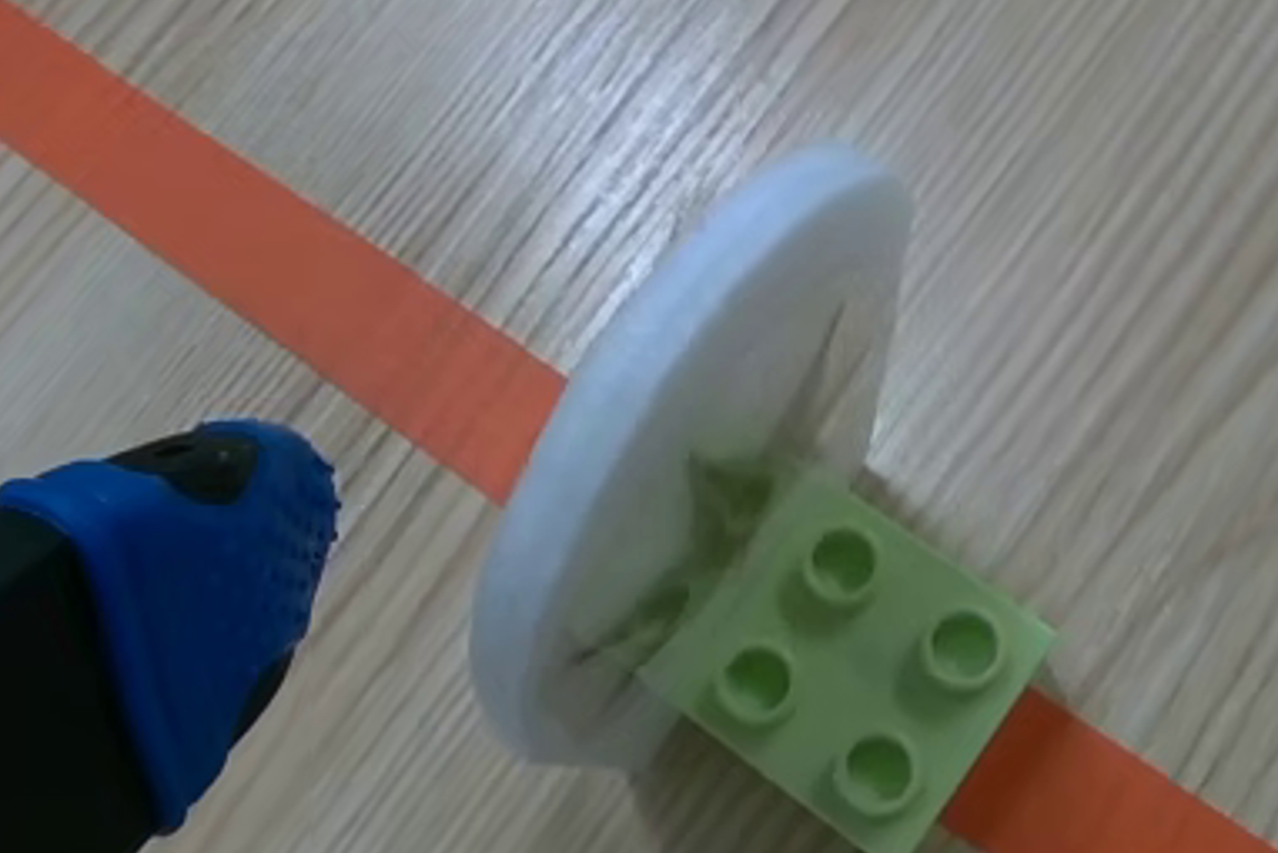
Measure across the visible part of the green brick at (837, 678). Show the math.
True size ≈ 3.2 cm
Endpoints: (763, 777), (935, 551)
Apparent size = √((935 - 763)² + (777 - 551)²) = 284 px
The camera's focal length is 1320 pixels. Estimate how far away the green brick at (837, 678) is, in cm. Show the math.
Distance from the camera = focal length · true size / apparent size = 1320 · 3.2 / 284 = 14.9 cm
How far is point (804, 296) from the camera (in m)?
0.11
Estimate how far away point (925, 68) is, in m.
0.20
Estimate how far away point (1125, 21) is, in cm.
19.1
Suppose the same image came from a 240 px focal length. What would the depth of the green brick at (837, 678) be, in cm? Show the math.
Distance from the camera = focal length · true size / apparent size = 240 · 3.2 / 284 = 2.7 cm
